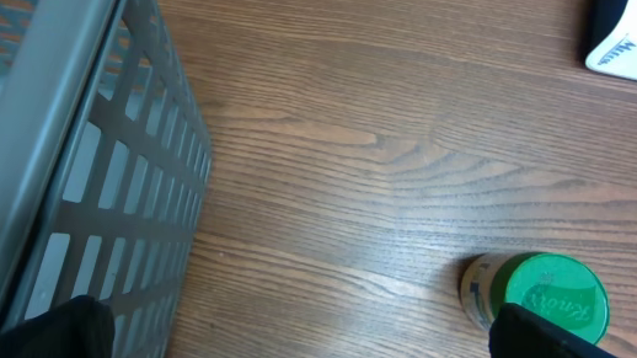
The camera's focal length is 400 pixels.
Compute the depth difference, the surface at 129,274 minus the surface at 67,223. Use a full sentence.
The additional distance from the camera to the surface at 129,274, beyond the surface at 67,223, is 2.6 inches.
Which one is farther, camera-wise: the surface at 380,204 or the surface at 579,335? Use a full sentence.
In terms of distance to the camera, between the surface at 380,204 and the surface at 579,335 the larger belongs to the surface at 380,204.
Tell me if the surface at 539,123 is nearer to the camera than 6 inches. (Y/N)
N
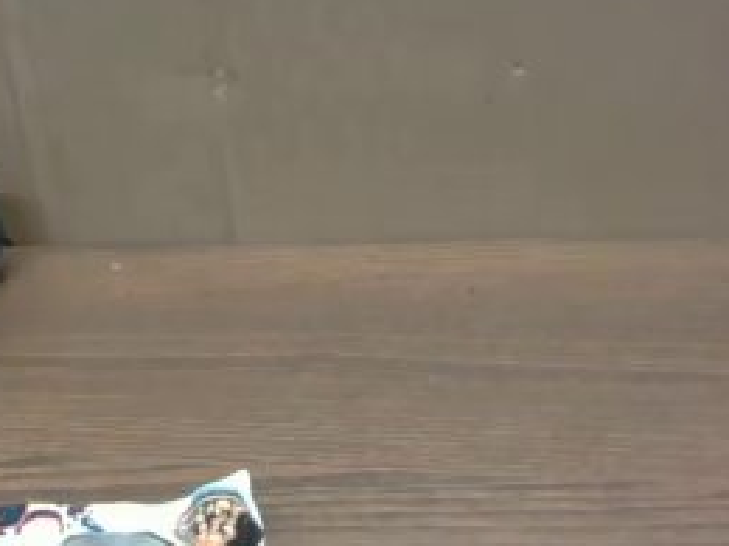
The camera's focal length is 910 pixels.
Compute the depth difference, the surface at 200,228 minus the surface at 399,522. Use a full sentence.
The additional distance from the camera to the surface at 200,228, beyond the surface at 399,522, is 10.8 inches.
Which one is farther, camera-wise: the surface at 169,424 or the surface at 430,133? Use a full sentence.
In terms of distance to the camera, between the surface at 169,424 and the surface at 430,133 the larger belongs to the surface at 430,133.
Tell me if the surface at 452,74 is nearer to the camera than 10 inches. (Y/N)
N
